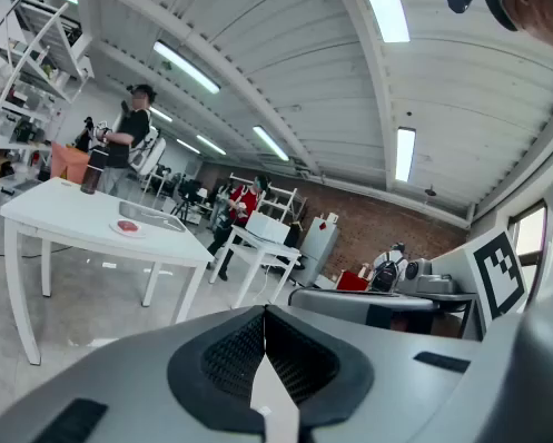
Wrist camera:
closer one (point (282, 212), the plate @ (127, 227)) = plate @ (127, 227)
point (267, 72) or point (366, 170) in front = point (267, 72)
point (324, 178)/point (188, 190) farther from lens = point (188, 190)
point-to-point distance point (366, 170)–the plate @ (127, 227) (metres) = 4.11
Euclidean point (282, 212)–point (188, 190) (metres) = 3.19
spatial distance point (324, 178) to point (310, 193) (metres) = 0.61
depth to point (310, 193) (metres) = 4.58
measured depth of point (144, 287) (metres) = 1.19
